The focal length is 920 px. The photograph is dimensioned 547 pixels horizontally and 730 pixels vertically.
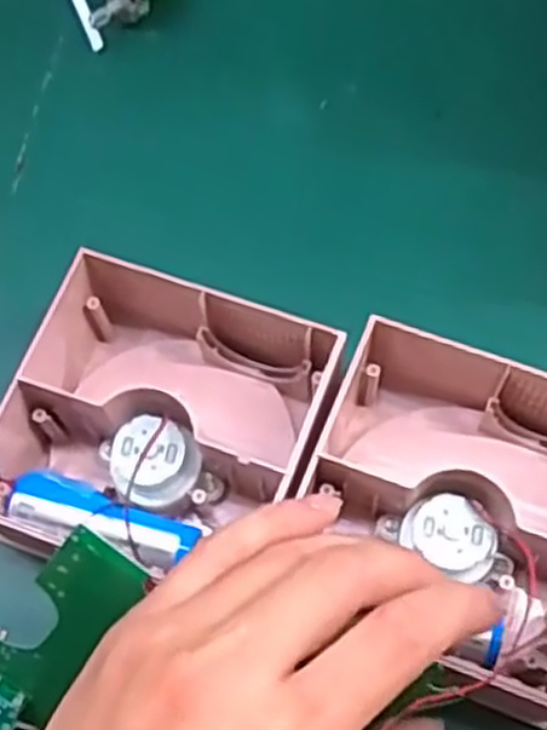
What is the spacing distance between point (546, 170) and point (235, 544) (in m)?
0.22

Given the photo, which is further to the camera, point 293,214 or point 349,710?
point 293,214

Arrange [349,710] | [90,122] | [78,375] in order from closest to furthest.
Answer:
[349,710]
[78,375]
[90,122]

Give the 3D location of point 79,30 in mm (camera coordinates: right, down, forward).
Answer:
(-87, -149, 421)

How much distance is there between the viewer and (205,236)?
1.248ft

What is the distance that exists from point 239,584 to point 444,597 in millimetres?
57

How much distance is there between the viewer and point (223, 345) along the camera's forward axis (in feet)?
1.13

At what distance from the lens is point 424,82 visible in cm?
40.0

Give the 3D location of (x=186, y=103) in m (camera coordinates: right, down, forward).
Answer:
(-0.037, -0.112, 0.406)

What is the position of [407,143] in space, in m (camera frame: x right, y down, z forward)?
(0.056, -0.092, 0.393)

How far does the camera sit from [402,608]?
23.7 cm

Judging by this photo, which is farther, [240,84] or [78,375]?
[240,84]

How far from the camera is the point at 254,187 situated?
39.2 centimetres

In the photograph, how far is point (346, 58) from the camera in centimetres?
40.9

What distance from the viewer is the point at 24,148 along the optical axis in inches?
15.83

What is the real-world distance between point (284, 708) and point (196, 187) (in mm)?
235

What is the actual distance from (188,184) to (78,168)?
48 mm

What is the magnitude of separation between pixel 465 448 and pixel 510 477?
0.02m

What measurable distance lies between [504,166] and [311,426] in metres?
0.16

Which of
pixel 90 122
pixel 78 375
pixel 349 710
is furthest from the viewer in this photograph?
pixel 90 122

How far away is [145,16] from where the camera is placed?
1.375 feet

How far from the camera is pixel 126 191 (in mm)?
390
